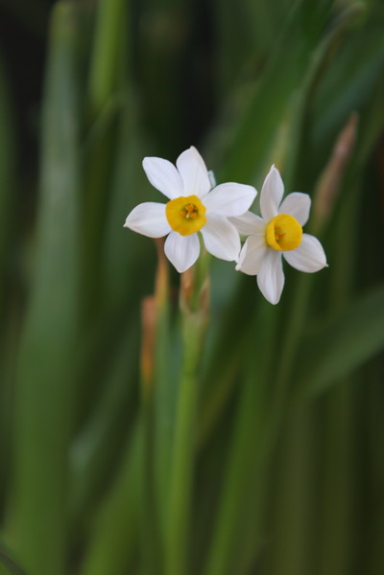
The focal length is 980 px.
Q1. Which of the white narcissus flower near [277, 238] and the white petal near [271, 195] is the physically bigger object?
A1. white narcissus flower

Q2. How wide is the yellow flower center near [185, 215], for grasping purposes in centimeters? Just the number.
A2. 1.1

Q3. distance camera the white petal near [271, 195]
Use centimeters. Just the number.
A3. 25.7

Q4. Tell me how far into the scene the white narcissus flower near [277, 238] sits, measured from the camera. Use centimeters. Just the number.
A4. 26.1

